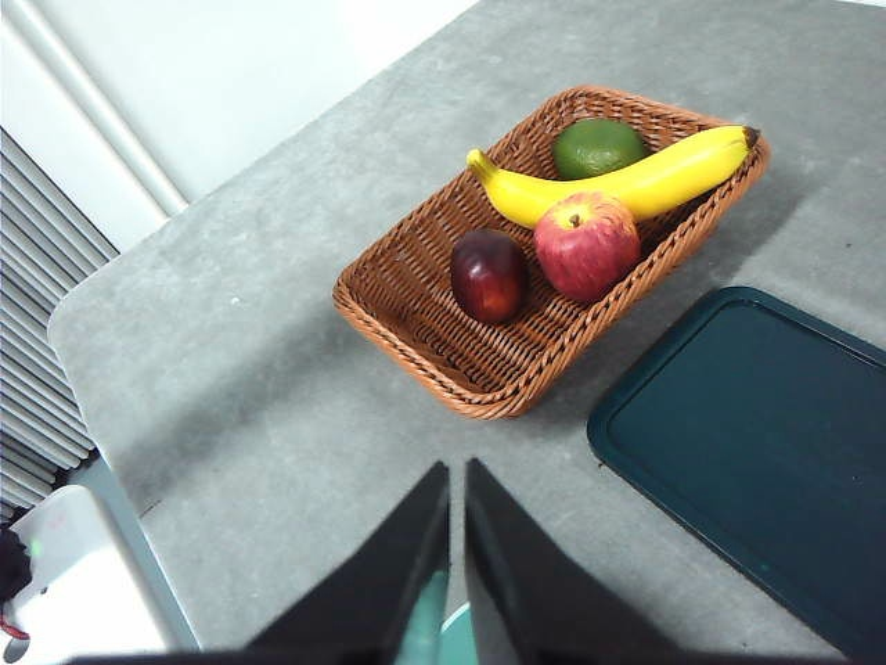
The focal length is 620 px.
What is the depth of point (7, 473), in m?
1.384
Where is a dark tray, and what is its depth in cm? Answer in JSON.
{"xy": [745, 423], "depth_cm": 37.4}
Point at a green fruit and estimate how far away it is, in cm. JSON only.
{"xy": [598, 146], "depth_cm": 47.8}
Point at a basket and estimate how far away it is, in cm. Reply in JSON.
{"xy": [487, 370], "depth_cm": 44.5}
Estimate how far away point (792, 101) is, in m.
0.533
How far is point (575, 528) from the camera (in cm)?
36.9
